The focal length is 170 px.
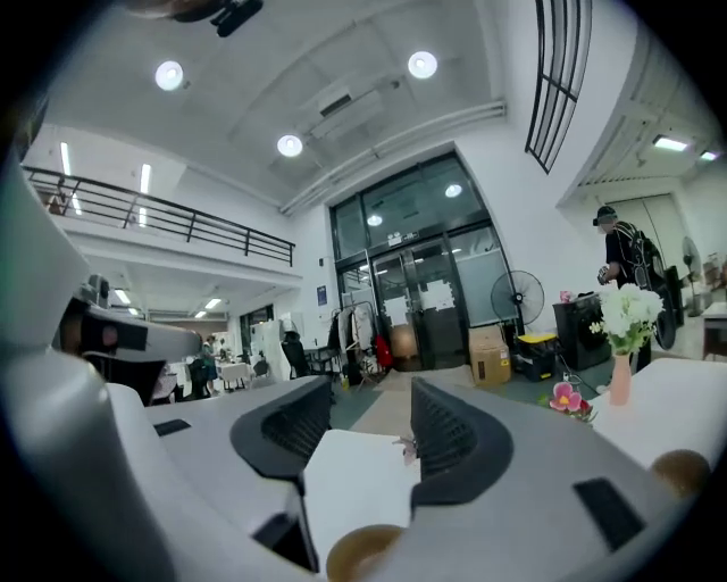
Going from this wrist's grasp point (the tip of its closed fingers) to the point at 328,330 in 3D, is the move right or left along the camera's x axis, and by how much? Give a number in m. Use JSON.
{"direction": "left", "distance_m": 0.941}

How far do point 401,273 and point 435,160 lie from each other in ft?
9.64

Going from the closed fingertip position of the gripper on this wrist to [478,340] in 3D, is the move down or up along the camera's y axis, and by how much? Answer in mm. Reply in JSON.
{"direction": "down", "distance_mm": 623}

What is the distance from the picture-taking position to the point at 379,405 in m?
2.12

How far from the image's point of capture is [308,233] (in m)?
4.62

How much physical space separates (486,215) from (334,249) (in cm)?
366.4

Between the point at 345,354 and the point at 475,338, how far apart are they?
9.071 ft

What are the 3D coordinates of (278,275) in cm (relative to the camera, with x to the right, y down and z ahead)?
(-227.1, -51.0, 405.2)

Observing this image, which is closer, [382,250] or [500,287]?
[500,287]

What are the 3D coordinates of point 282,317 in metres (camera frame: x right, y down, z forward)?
(-2.317, 0.586, 4.316)

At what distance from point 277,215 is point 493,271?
18.703ft

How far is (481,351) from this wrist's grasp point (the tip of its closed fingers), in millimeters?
2542

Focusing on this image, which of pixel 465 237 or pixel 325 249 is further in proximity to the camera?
pixel 325 249

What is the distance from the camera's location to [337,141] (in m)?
3.67

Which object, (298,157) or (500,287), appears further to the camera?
(298,157)

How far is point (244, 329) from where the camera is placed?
6.30 meters

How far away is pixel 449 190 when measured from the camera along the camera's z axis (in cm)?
324.6

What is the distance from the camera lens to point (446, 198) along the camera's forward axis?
326.7 centimetres

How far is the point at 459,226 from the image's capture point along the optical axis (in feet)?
9.89

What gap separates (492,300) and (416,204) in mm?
2621

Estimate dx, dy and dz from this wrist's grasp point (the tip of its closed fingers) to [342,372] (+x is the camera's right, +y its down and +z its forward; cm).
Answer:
(-51.1, 144.8, 310.1)

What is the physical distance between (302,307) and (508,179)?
5.52 metres

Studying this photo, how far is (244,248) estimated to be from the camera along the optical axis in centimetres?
348.8

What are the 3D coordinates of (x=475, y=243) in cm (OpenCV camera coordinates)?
(203.5, -99.6, 292.4)

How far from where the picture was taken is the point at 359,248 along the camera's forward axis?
167.61 inches
